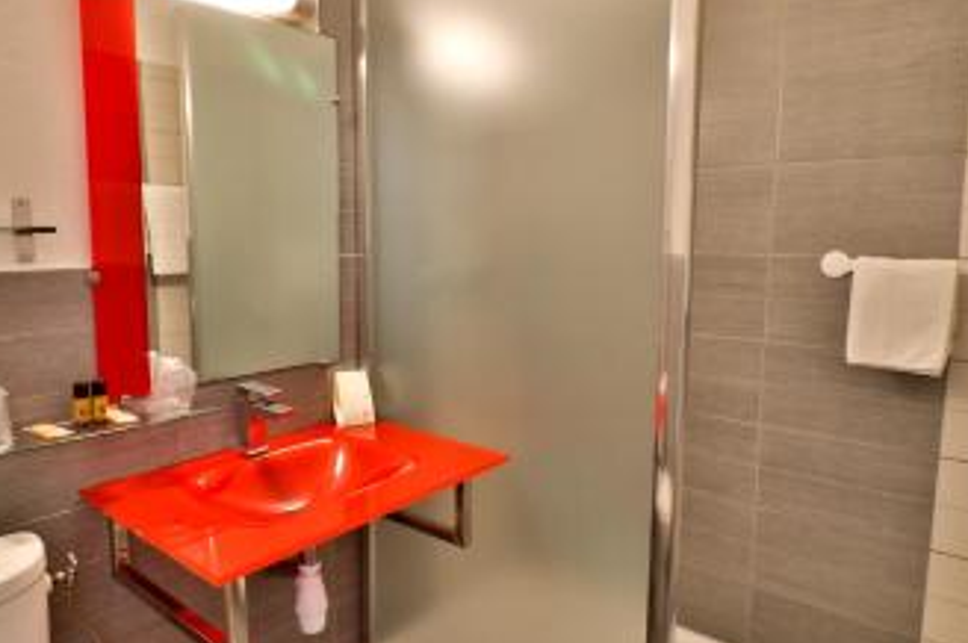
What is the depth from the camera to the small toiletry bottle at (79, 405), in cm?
126.7
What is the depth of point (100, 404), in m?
1.28
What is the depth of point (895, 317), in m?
1.52
